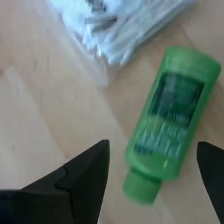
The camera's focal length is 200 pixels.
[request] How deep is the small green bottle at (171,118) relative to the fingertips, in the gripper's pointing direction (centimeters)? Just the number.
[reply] 1.5
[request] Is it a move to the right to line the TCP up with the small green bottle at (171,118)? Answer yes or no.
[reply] Yes.
